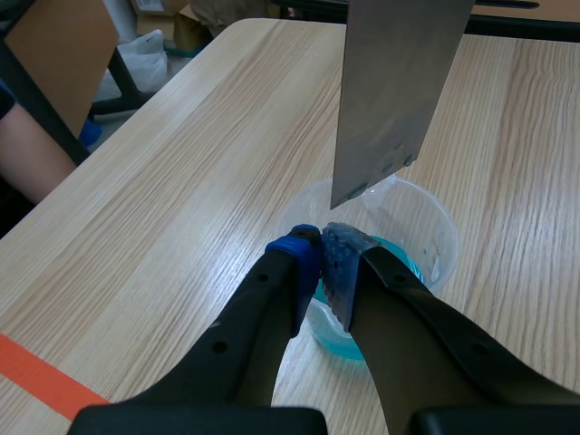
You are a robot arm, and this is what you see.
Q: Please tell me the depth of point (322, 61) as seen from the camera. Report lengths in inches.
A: 17.9 inches
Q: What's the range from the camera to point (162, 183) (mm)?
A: 355 millimeters
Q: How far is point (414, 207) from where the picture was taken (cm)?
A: 20.6 centimeters
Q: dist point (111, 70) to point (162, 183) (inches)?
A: 60.0 inches
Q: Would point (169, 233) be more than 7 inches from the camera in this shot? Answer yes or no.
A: yes
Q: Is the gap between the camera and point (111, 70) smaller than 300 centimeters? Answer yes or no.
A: yes
